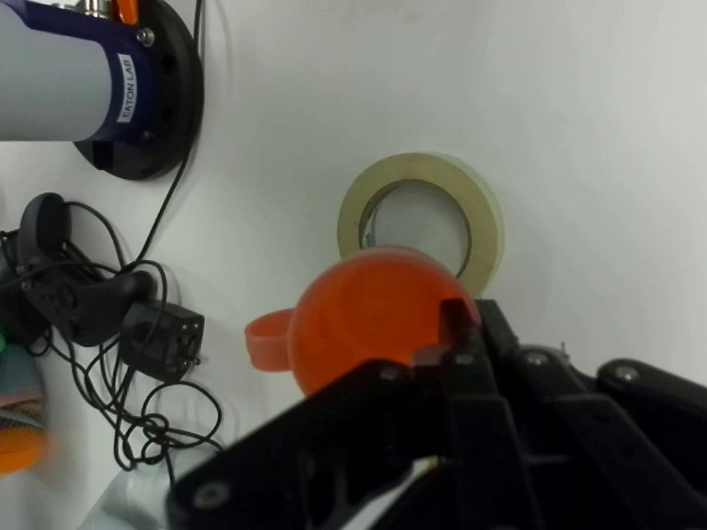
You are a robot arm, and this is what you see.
viewer distance to the cup at (x=364, y=316): 18.2 centimetres
distant one of the tape roll at (x=420, y=165), the point at (x=205, y=481): The tape roll at (x=420, y=165)
farther item, the point at (x=465, y=39) vs the point at (x=345, y=336): The point at (x=465, y=39)
closest to lens, the point at (x=328, y=73) or the point at (x=462, y=470): The point at (x=462, y=470)
